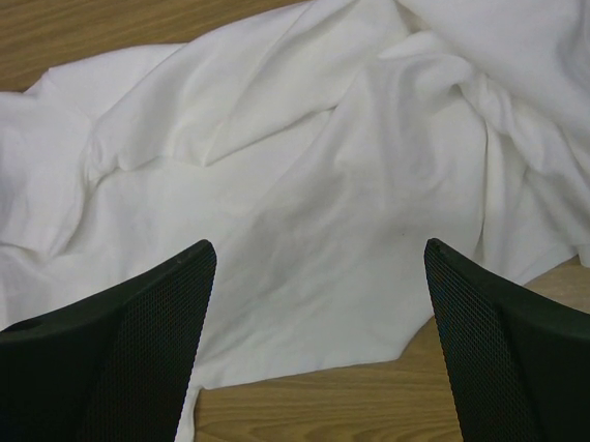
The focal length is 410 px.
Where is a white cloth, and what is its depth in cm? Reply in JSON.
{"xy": [449, 97], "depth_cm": 25.1}
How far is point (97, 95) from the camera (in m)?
0.321
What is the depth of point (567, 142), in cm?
21.5
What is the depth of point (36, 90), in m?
0.339
